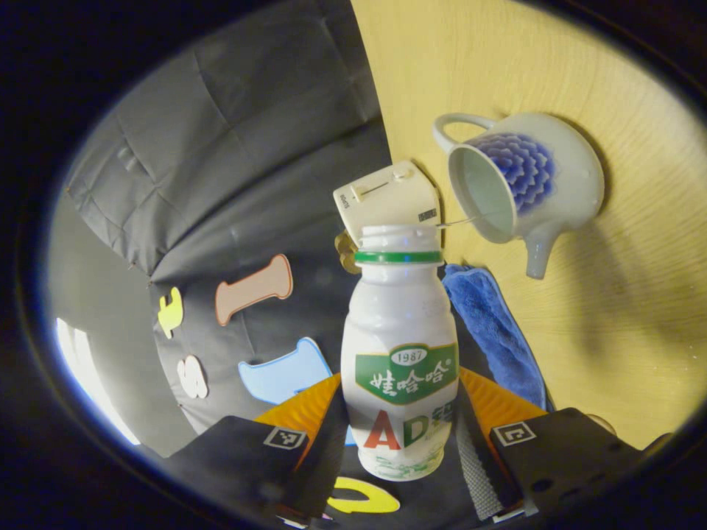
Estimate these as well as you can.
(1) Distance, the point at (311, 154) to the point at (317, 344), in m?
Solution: 0.627 m
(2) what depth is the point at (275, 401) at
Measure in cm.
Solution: 54.5 cm
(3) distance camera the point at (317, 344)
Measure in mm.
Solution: 580 mm
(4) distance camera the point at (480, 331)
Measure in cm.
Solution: 39.0 cm
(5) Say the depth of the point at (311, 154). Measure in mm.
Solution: 669 mm
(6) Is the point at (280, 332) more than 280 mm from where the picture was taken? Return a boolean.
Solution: true
